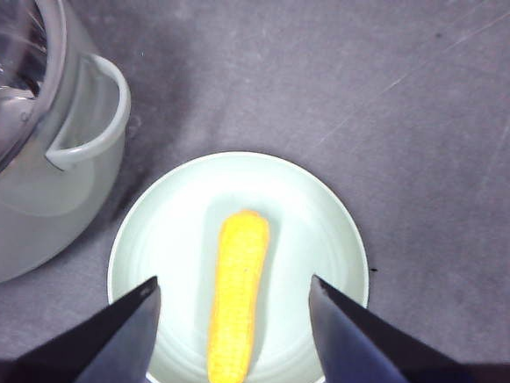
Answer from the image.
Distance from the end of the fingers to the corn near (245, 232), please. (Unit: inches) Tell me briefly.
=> About 6.8 inches.
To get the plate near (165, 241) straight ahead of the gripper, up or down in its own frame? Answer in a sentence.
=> The gripper should go down.
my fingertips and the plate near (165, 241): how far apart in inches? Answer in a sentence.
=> The gap is 8.4 inches.
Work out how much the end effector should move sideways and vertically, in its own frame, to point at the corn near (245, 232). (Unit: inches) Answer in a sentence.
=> It's 0.2 inches right and 2.0 inches down in the gripper's frame.
